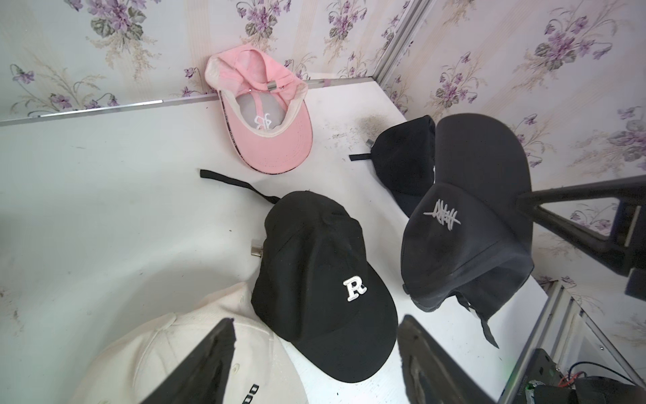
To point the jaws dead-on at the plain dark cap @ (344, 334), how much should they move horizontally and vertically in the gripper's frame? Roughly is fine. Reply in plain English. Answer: 4 centimetres to the right and 22 centimetres down.
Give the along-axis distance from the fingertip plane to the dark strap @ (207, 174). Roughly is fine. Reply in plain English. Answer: Around 29 centimetres forward.
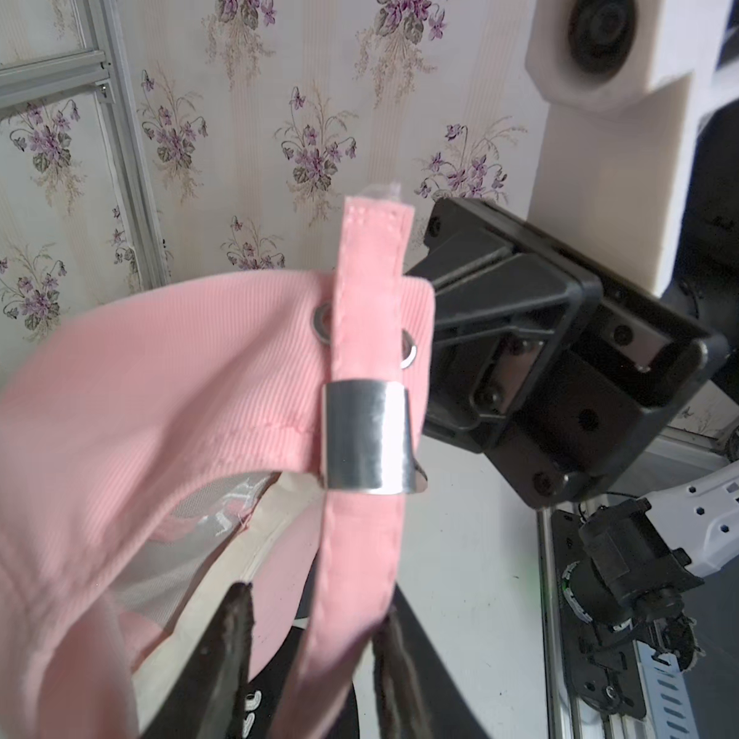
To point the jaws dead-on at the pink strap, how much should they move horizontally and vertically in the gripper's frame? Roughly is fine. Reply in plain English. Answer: 1 centimetre to the right and 3 centimetres up.
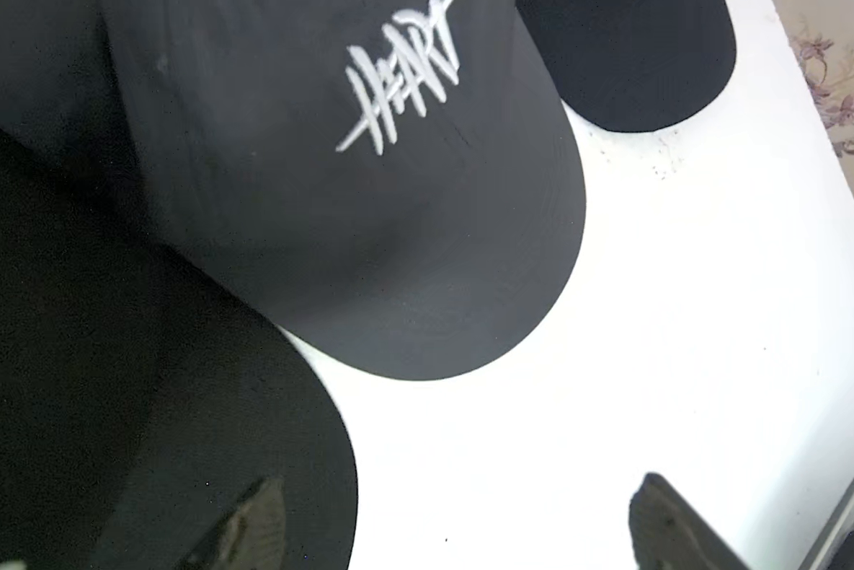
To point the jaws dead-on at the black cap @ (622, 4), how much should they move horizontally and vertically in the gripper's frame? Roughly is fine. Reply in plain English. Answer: 8 centimetres to the right and 7 centimetres up.
